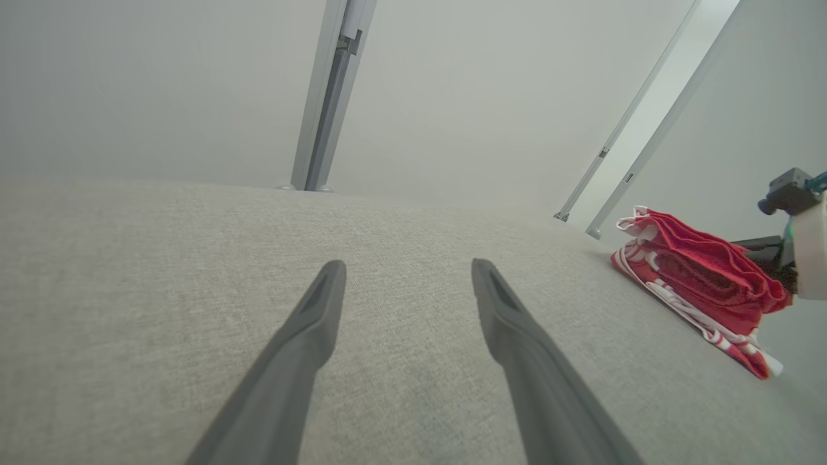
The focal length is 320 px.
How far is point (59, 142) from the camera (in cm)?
35.2
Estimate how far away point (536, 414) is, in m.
0.06
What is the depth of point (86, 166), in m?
0.38
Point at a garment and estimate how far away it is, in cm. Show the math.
Location: (693, 268)
Opposite edges: (683, 317), (739, 246)
Span in the image = √((739 - 683)² + (317 - 246)²) = 90 px
Actual span ≈ 8.9 cm
Distance = focal length × actual span / span in the image = 320 × 8.9 / 90 = 31.6 cm
